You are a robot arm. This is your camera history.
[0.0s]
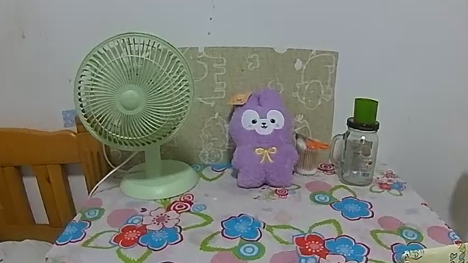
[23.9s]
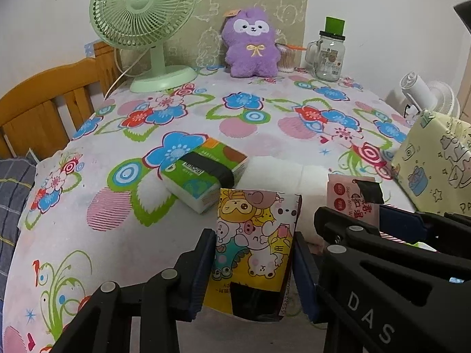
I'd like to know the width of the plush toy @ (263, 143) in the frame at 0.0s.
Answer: ~13.2 centimeters
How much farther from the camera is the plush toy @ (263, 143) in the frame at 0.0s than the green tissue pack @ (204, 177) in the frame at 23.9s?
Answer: 48.9 centimeters
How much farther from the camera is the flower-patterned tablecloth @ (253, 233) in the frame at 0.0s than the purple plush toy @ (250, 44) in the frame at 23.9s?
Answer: 10.4 centimeters
